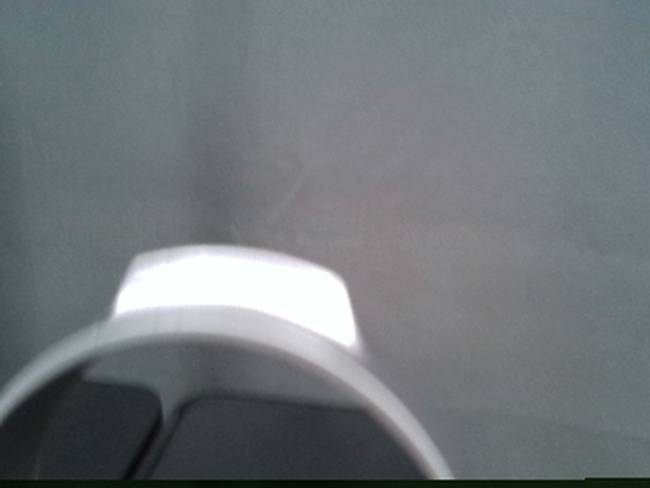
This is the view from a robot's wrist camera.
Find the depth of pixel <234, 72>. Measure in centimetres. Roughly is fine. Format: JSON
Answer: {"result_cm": 39}
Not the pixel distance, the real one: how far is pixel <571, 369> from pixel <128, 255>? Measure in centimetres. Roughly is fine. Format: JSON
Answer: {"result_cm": 32}
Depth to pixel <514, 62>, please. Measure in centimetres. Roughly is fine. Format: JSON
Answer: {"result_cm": 39}
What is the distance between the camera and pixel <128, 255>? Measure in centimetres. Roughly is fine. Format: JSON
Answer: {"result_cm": 43}
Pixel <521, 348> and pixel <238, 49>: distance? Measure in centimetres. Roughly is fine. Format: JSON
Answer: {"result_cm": 28}
